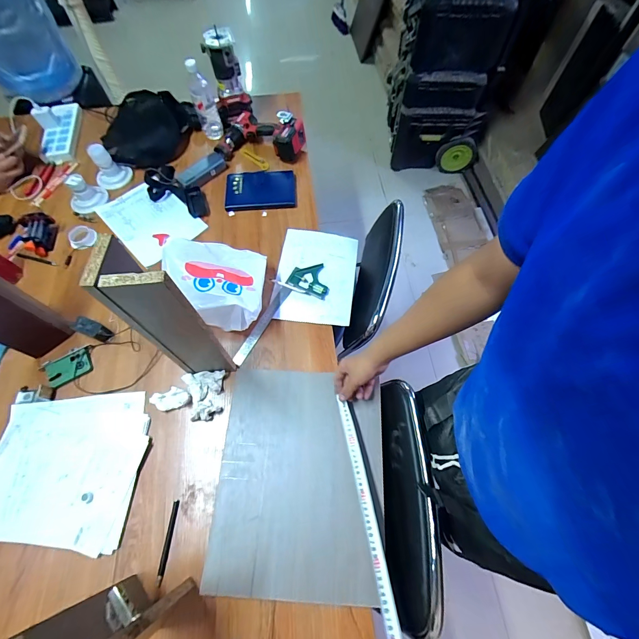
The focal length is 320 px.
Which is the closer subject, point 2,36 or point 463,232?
point 2,36

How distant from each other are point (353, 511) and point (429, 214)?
5.386 feet

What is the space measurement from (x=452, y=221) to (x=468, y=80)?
652mm

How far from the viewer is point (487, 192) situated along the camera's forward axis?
6.008 ft

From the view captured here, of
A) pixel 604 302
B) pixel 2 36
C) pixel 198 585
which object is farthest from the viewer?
pixel 2 36

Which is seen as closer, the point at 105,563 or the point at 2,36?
the point at 105,563

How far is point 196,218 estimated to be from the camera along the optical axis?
0.938 metres

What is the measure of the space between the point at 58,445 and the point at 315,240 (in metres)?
0.760

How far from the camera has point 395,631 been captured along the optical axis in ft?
1.604

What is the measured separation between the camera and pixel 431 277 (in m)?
1.740

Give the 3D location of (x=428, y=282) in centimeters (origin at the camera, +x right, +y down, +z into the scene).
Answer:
(59.5, -20.3, 175.7)

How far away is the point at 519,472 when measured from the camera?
0.312 meters

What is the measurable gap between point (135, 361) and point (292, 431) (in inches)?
16.19

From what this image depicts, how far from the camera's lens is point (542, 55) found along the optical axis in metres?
1.703

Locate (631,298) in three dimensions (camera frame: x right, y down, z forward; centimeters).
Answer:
(18.6, -1.2, 19.2)

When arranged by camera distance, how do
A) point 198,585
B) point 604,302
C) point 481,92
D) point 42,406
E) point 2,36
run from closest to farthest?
point 604,302 → point 198,585 → point 42,406 → point 2,36 → point 481,92

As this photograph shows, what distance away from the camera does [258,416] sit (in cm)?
70.1

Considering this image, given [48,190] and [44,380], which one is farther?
[48,190]

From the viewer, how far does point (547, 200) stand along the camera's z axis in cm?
27.1

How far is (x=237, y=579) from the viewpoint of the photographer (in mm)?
579

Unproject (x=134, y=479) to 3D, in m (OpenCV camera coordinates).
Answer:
(-0.370, 0.320, 0.644)

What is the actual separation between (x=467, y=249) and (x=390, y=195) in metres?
0.544

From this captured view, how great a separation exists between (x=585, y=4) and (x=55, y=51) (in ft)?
7.337
